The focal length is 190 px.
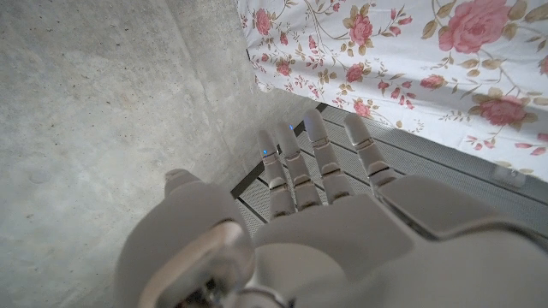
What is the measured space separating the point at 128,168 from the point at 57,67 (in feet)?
1.253

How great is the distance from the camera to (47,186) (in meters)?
0.653

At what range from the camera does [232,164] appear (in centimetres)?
129.4

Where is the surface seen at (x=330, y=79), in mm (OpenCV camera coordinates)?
(197, -238, 618)

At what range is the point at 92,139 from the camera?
0.697m

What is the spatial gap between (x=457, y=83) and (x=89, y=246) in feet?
4.415

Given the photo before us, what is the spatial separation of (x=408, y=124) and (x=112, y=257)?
4.340 feet

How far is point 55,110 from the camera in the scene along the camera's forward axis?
0.602 metres

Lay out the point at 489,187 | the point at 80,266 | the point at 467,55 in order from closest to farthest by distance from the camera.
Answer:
the point at 467,55 < the point at 80,266 < the point at 489,187

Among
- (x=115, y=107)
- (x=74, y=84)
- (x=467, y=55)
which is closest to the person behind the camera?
(x=467, y=55)

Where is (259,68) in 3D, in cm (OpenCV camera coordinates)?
(-5.1, -38.4, 88.3)

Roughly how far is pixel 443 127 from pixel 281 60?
0.550 metres

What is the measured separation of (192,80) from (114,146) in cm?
40.7

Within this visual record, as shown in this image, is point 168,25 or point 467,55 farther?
point 168,25

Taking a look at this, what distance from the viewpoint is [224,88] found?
1031 millimetres

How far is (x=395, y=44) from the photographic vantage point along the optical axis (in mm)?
432

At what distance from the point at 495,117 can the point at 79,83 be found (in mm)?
1107

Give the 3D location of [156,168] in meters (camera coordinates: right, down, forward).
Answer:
(-0.546, 0.044, 0.914)

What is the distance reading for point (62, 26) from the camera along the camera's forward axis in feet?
1.808

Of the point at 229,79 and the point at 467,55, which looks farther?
the point at 229,79

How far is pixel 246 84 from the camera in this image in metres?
1.125

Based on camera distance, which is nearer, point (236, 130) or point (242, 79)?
point (242, 79)

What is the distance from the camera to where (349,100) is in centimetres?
61.9
